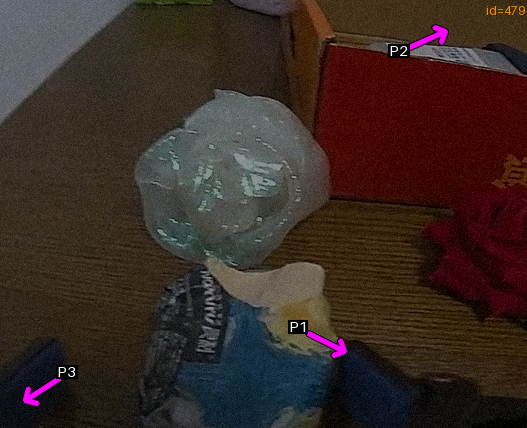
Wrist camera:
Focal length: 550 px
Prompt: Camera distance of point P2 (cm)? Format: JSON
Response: {"estimate_cm": 41.8}

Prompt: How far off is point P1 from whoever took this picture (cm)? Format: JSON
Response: {"estimate_cm": 14.0}

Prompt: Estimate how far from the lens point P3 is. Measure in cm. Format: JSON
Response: {"estimate_cm": 11.5}

